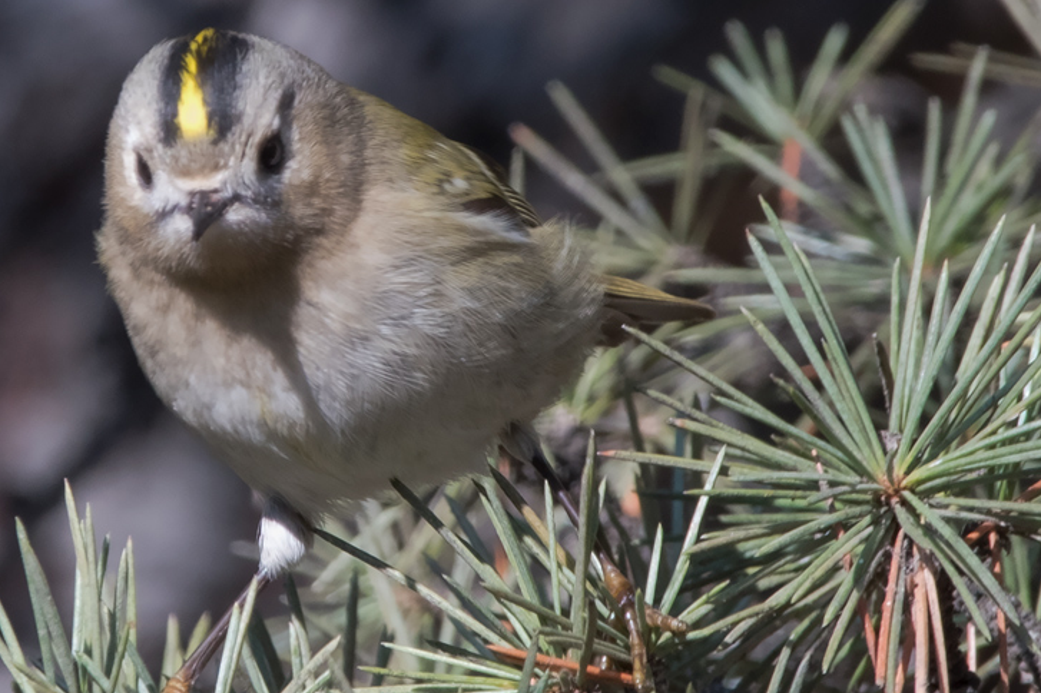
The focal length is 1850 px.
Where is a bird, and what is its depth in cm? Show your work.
Position in the image: (337, 287)
Edges: (115, 118), (523, 431)
Size in pixels = √((523 − 115)² + (431 − 118)²) = 514 px
Real size ≈ 4.0 cm
Depth = focal length × real size / size in pixels = 1850 × 4.0 / 514 = 14.4 cm
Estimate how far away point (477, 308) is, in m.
0.14
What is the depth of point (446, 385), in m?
0.14
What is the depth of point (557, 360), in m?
0.15
